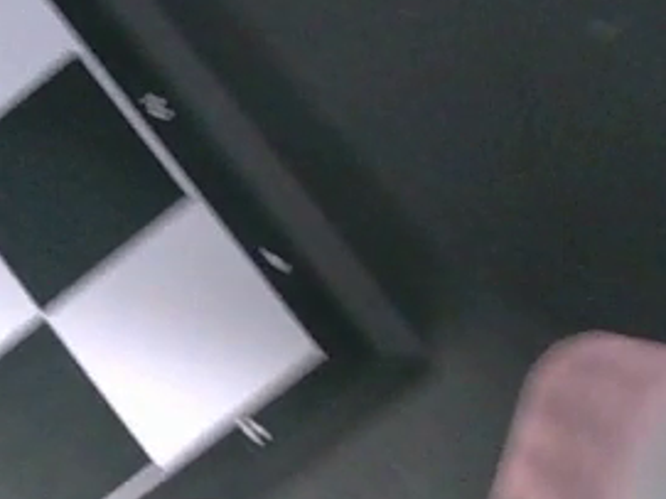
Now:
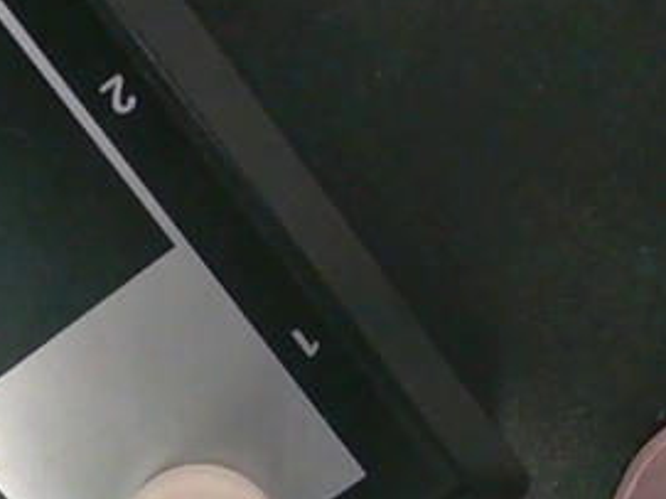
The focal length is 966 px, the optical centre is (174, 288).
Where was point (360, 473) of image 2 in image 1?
[322, 355]
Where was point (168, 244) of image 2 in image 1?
[183, 194]
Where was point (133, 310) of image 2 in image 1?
[165, 238]
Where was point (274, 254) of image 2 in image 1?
[253, 200]
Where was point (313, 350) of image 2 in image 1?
[287, 269]
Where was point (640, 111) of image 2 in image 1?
[512, 124]
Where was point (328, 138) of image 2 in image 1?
[300, 147]
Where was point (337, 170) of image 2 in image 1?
[307, 168]
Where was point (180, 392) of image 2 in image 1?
[195, 292]
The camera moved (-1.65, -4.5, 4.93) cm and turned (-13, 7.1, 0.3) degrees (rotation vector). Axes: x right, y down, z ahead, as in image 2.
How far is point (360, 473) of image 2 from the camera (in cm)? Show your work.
Same point in image 1: (322, 355)
Lens distortion: small
Corrected for the turn = (322, 355) rotated by (13, -7.1, -0.3) degrees = (201, 134)
Disparity in y = 134 − 473 = -339 px
Pixels from centre = 134 − 288 = -154 px
Depth = (focal length × move down − pixels from centre × move ahead) / disparity = (966 × (-4.5) − (-154) × 4.93) / (-339) = (-4347 − (-759.22)) / (-339) = -3587.78 / (-339) = 10.6 cm
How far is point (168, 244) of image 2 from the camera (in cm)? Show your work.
Same point in image 1: (183, 194)
Lens distortion: small
Corrected for the turn = (183, 194) rotated by (13, -7.1, -0.3) degrees = (59, -38)
Disparity in y = -38 − 244 = -282 px
Pixels from centre = -38 − 288 = -326 px
Depth = (focal length × move down − pixels from centre × move ahead) / disparity = (966 × (-4.5) − (-326) × 4.93) / (-282) = (-4347 − (-1607.18)) / (-282) = -2739.82 / (-282) = 9.7 cm
